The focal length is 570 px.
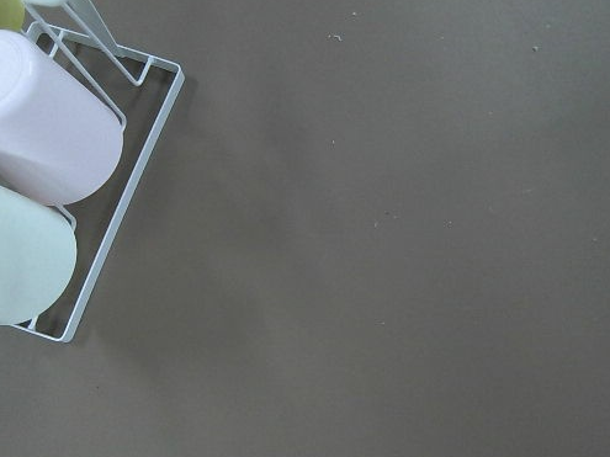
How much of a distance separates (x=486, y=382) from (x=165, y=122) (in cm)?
30.9

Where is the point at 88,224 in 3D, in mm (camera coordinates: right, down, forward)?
(-163, -3, 432)

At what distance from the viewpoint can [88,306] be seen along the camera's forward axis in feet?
1.37

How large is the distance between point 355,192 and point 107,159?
0.608 ft

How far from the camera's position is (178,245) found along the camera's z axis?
428mm

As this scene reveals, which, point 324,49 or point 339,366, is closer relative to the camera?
point 339,366

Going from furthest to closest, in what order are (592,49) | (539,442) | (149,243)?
(592,49), (149,243), (539,442)

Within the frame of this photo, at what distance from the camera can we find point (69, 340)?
1.342ft

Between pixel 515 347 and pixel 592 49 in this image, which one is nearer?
pixel 515 347

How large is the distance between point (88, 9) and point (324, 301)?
0.879ft

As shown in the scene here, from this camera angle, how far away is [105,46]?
44.5 centimetres

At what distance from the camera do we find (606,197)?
43.3 cm

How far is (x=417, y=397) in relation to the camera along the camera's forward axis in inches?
15.60

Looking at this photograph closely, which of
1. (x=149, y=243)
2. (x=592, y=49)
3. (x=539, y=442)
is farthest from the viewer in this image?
(x=592, y=49)

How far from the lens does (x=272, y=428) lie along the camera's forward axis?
0.39m

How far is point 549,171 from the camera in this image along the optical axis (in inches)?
17.30

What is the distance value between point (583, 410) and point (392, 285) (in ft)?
0.52

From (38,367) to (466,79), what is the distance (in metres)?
0.39

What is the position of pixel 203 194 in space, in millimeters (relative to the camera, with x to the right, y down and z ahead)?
(-77, -26, 439)

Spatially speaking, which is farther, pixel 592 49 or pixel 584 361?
pixel 592 49

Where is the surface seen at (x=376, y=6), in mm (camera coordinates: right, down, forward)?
(59, -182, 480)

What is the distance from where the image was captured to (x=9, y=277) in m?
0.30

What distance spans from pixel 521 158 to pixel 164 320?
0.30 metres
